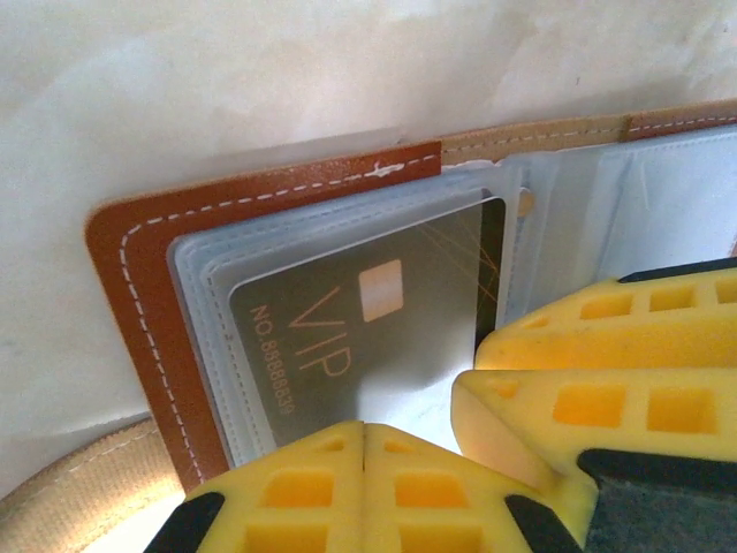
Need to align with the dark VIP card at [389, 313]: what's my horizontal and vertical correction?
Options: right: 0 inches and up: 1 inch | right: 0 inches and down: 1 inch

right: 0 inches and up: 1 inch

